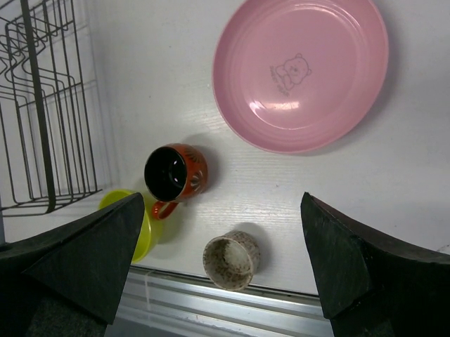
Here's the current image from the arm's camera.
1. After mirroring the image top-to-bottom, which would appear higher, the red-orange mug or the probably grey-beige cup?
The probably grey-beige cup.
2. If the robot must leave behind whichever item appears nearer the bottom of the photo, which of the red-orange mug or the probably grey-beige cup does it take?
The red-orange mug.
